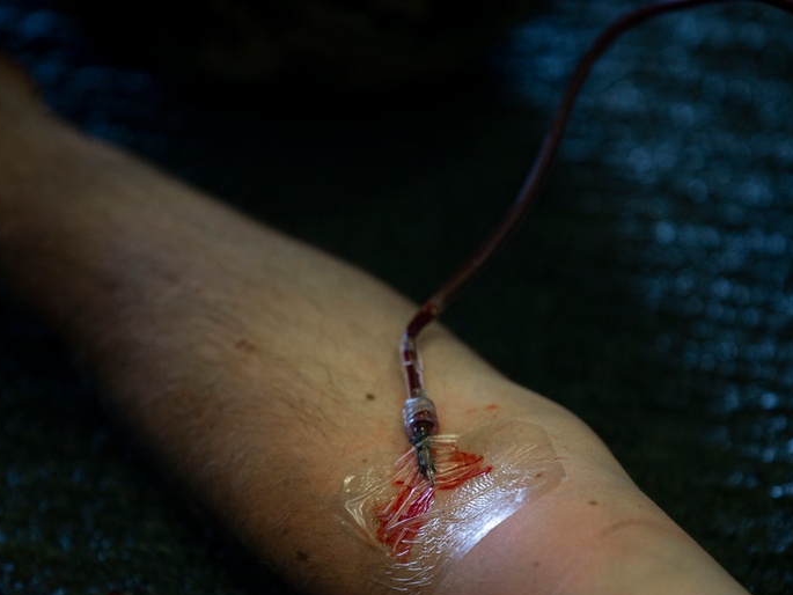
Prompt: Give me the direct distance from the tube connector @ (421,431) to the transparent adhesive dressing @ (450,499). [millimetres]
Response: approx. 30 millimeters

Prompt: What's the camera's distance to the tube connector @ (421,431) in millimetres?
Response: approx. 491 millimeters

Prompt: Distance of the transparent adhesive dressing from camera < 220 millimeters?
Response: nope

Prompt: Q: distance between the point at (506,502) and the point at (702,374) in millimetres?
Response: approx. 197 millimeters

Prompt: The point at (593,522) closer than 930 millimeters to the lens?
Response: yep

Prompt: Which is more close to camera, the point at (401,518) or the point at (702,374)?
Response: the point at (401,518)

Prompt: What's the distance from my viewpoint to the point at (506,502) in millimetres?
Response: approx. 461 millimeters

